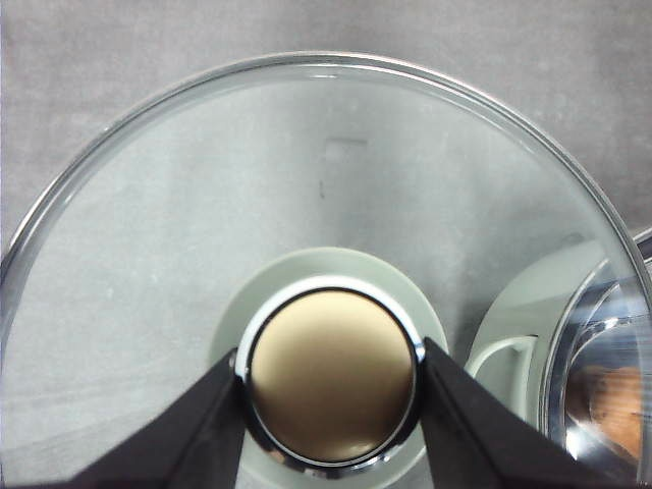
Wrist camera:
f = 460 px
Q: For this image, determine the depth of point (308, 457). A rough figure will do.
A: 10 cm
Q: What's the as-the-crow-flies distance from point (475, 453) to point (540, 119)? A rough figure will do.
A: 41 cm
Q: So how far away from us is point (540, 119) in this picture? A rough figure will do.
A: 42 cm
Q: Could you work out the distance between point (308, 457) and point (86, 41)? A rough figure will do.
A: 46 cm
